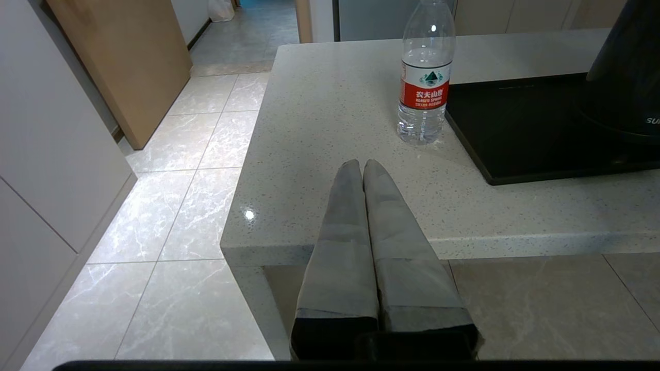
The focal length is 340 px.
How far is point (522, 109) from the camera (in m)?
0.555
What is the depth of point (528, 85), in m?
0.610
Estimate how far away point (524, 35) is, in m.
0.819
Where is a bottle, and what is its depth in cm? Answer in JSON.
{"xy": [429, 34], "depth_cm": 40.1}
